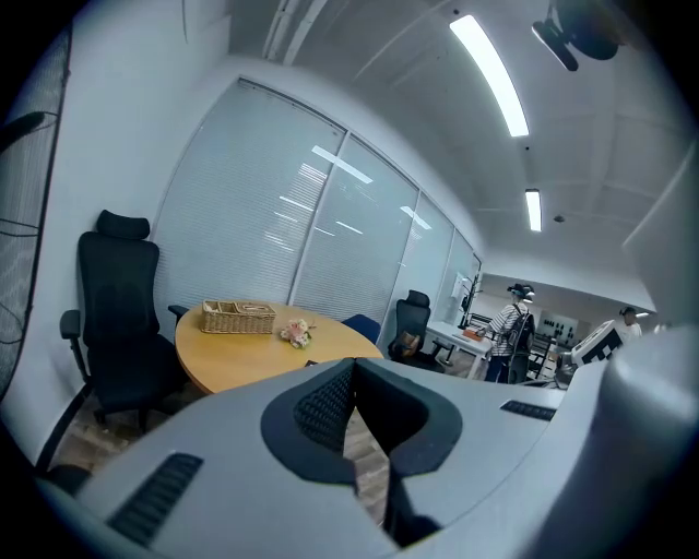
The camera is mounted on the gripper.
Point to any table.
(235, 355)
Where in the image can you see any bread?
This photo doesn't show any bread.
does the spot at pixel (488, 258) sit further than 20 feet away from the lens
Return a boolean.
False
